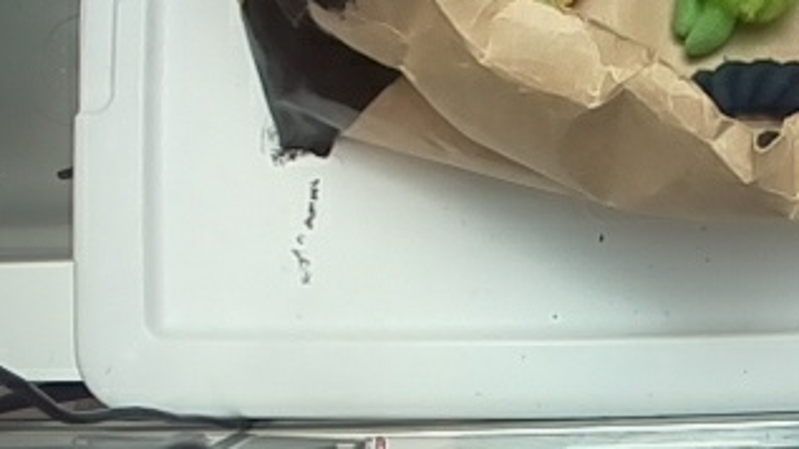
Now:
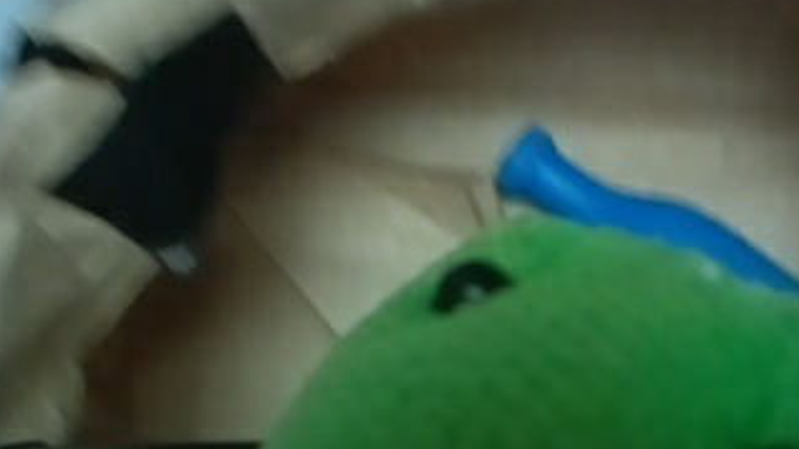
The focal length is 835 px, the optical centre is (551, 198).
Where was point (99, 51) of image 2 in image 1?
out of view
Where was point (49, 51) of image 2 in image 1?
out of view
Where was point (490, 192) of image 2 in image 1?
out of view
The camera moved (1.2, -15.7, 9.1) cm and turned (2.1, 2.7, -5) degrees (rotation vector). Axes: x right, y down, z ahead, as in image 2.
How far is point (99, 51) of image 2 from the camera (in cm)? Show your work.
In image 1: out of view, so can't triangulate
Depth by eye ≈ 12.5 cm
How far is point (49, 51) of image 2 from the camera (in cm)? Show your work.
In image 1: out of view, so can't triangulate
Depth by eye ≈ 12.6 cm
